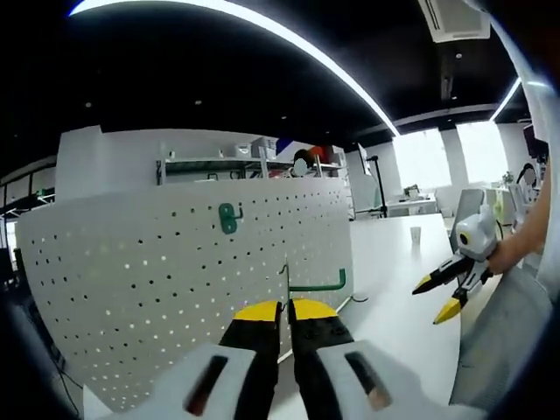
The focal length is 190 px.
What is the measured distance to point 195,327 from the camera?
20.7 cm

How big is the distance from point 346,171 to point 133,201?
17.336ft

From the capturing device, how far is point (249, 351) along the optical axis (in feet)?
0.173

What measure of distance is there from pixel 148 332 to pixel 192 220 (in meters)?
0.172

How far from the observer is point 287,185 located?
0.353 meters

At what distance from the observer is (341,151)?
16.132 ft

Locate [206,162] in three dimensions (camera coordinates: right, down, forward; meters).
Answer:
(-1.015, -0.696, 2.287)

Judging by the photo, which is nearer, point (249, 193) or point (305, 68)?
point (249, 193)

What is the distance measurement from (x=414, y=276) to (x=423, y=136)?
569.0 cm

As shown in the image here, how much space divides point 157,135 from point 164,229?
9.254ft

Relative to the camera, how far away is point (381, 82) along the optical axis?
7.791 feet

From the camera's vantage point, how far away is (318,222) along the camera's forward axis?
417 millimetres

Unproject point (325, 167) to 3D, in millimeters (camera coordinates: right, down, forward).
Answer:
(975, -1036, 3975)

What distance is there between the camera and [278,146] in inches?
148.74

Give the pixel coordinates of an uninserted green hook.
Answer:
(319,288)

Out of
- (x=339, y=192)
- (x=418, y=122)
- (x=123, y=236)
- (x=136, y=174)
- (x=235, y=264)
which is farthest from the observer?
(x=418, y=122)

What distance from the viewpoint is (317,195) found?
41.8cm

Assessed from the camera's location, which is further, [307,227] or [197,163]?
[197,163]
